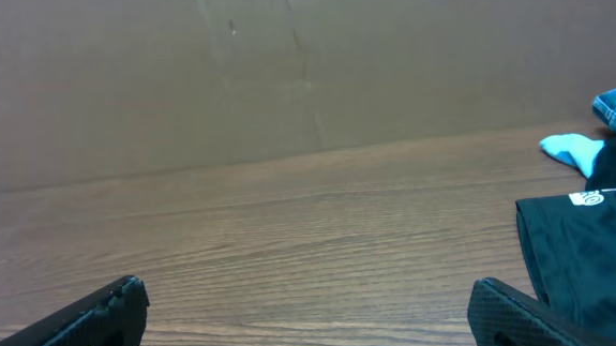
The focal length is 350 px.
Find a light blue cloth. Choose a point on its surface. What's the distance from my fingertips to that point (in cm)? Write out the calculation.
Where the fingertips would meet: pixel (306, 295), depth ≈ 9.5 cm
Light blue cloth: pixel (571, 148), depth ≈ 44.1 cm
Ahead = object depth − fingertip depth = 44.1 − 9.5 = 34.6 cm
Right of the fingertips ≈ 33.8 cm
Down from the fingertips ≈ -6.0 cm
Distance = √(ahead² + right² + down²) = √(34.6² + 33.8² + (-6.0)²) = 48.7 cm
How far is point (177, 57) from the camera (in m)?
0.602
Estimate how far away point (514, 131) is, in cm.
55.4
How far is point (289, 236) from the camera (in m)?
0.432
